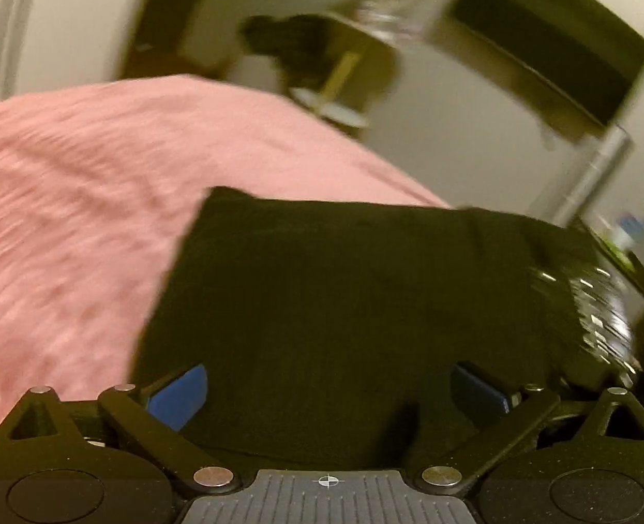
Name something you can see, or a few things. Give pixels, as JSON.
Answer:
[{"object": "pants", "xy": [341, 311]}, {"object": "shiny strip", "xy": [594, 311]}]

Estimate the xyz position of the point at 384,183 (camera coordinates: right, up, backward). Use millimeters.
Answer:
(97, 123, -595)

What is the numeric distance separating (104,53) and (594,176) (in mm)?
2065

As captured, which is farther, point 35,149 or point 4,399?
point 35,149

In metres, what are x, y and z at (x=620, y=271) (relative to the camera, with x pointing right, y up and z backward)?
(1.285, -0.032, -1.315)

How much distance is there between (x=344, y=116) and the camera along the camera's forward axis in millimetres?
1818

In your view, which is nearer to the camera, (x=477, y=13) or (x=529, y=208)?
(x=477, y=13)

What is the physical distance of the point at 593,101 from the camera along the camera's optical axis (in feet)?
4.665

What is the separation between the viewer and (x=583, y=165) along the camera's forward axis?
1.560 metres

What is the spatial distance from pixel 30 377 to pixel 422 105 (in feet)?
6.761

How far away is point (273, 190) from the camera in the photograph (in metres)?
0.433

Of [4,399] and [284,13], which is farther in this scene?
[284,13]

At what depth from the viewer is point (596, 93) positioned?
1.398 meters

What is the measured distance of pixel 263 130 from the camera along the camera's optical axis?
1.795 ft

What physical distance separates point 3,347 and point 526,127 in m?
2.092

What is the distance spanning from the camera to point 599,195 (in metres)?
1.518

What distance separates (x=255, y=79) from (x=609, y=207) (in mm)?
1898

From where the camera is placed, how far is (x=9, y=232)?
21.3 centimetres
